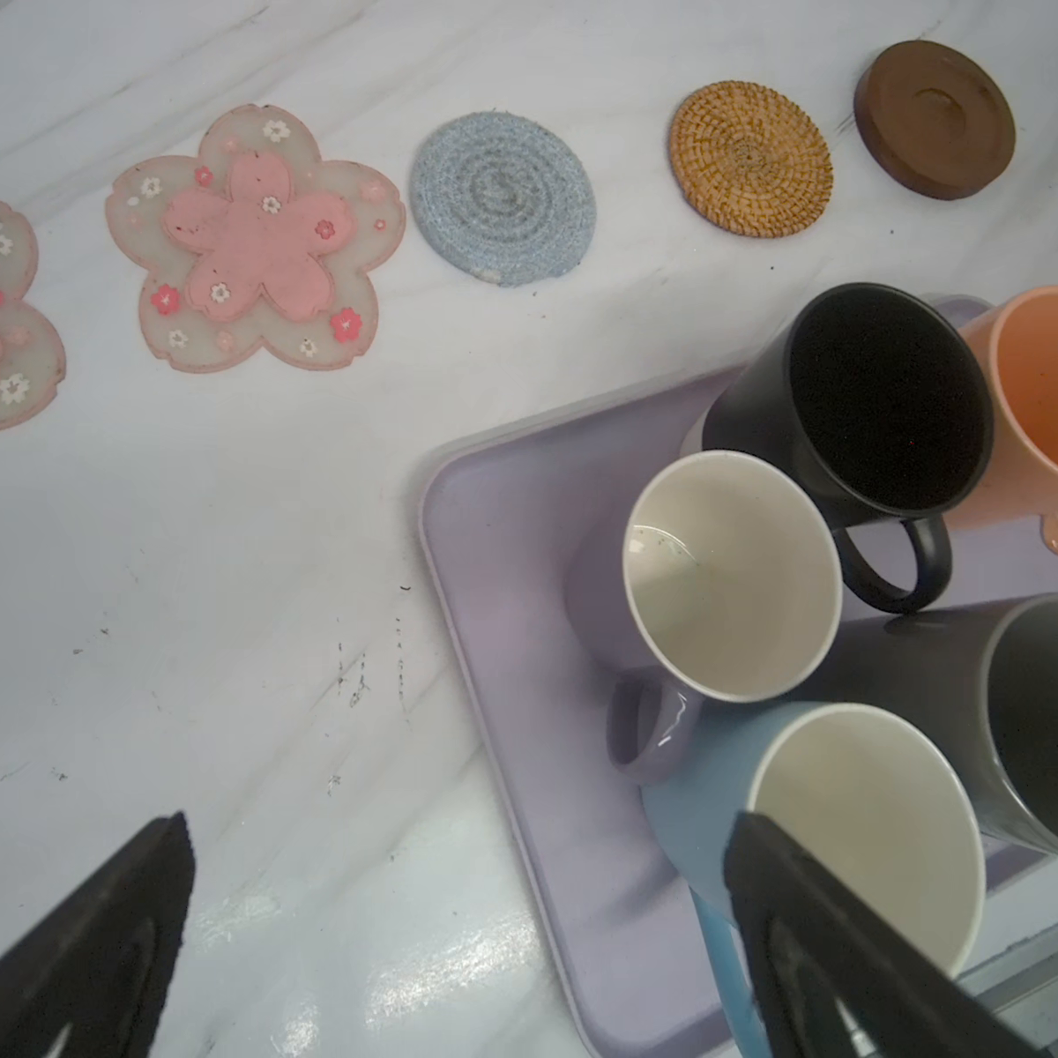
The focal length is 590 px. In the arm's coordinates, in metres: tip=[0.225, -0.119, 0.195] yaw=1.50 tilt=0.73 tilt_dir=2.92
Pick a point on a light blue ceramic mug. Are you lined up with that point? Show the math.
Light blue ceramic mug: pixel (837, 769)
Spot straight below the gripper: (410, 738)
Error right in the picture ≈ 0.161 m
Error up in the picture ≈ -0.007 m
Picture right, in the arm's axes = (cos(yaw), sin(yaw)) = (cos(1.50), sin(1.50)) = (0.071, 0.997)
Picture up, in the arm's axes = (-sin(yaw), cos(yaw)) = (-0.997, 0.071)
Move = error right × picture right + error up × picture up = 0.161 × (0.071, 0.997) + (-0.007) × (-0.997, 0.071) = (0.018, 0.160) m
Goal = tip + move = (0.225, -0.119) + (0.018, 0.160) = (0.243, 0.041) m
Length of the move = √(0.018² + 0.160²) = 0.161 m
Lined up (within 0.02 m)? 0.161 ≥ 0.02, so no
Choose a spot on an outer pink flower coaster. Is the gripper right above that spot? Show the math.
Outer pink flower coaster: pixel (255, 229)
Spot straight below the gripper: (410, 738)
Error right in the picture ≈ -0.088 m
Error up in the picture ≈ 0.243 m
Picture right, in the arm's axes = (cos(yaw), sin(yaw)) = (cos(1.50), sin(1.50)) = (0.071, 0.997)
Picture up, in the arm's axes = (-sin(yaw), cos(yaw)) = (-0.997, 0.071)
Move = error right × picture right + error up × picture up = -0.088 × (0.071, 0.997) + 0.243 × (-0.997, 0.071) = (-0.249, -0.070) m
Goal = tip + move = (0.225, -0.119) + (-0.249, -0.070) = (-0.024, -0.189) m
Length of the move = √((-0.249)² + (-0.070)²) = 0.259 m
Lined up (within 0.02 m)? 0.259 ≥ 0.02, so no
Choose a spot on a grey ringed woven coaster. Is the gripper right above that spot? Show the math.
Grey ringed woven coaster: pixel (502, 192)
Spot straight below the gripper: (410, 738)
Error right in the picture ≈ 0.045 m
Error up in the picture ≈ 0.278 m
Picture right, in the arm's axes = (cos(yaw), sin(yaw)) = (cos(1.50), sin(1.50)) = (0.071, 0.997)
Picture up, in the arm's axes = (-sin(yaw), cos(yaw)) = (-0.997, 0.071)
Move = error right × picture right + error up × picture up = 0.045 × (0.071, 0.997) + 0.278 × (-0.997, 0.071) = (-0.274, 0.065) m
Goal = tip + move = (0.225, -0.119) + (-0.274, 0.065) = (-0.049, -0.054) m
Length of the move = √((-0.274)² + 0.065²) = 0.282 m
Lined up (within 0.02 m)? 0.282 ≥ 0.02, so no
